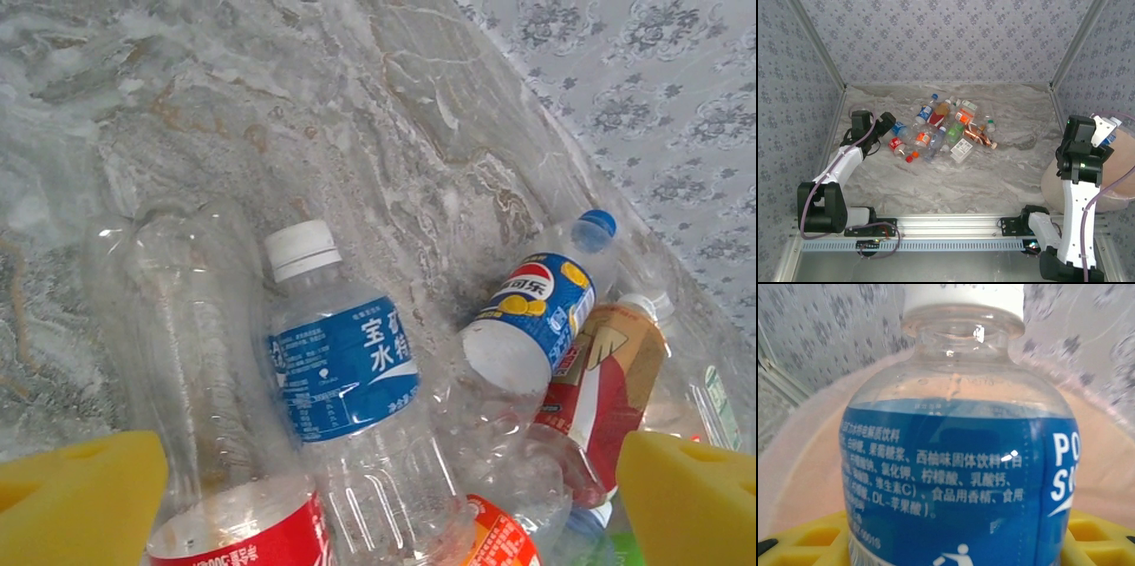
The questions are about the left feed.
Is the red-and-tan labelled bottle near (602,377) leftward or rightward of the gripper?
Should be right.
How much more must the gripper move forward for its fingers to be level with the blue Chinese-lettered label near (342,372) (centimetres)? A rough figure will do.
8 cm.
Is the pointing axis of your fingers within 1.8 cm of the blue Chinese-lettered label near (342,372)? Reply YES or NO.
NO
